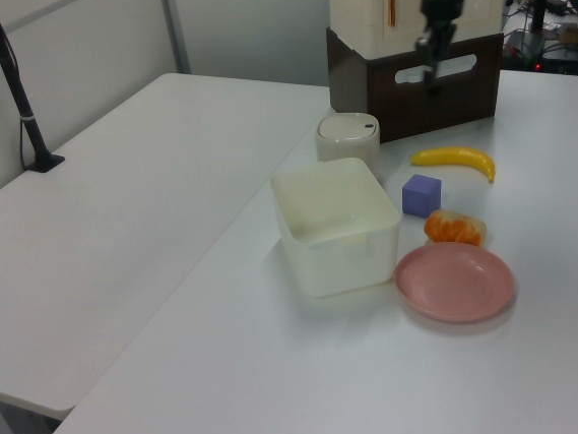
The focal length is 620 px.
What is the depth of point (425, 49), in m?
1.078
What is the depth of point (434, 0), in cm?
104.8
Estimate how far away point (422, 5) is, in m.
1.075
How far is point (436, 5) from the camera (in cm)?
105.1
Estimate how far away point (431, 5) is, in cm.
105.6
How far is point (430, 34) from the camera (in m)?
1.079
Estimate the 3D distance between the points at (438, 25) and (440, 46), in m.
0.041
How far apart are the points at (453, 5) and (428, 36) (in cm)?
6.4
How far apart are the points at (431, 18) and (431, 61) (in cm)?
7.6
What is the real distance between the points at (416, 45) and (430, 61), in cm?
4.3
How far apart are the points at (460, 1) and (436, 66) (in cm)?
12.9
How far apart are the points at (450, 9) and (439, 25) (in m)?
0.037
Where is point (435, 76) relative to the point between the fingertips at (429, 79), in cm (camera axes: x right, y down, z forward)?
1.1, -0.4, -0.6
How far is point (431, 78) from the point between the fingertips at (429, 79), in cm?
1.5
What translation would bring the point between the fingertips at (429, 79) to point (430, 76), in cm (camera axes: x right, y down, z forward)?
-0.2, 0.0, -2.3
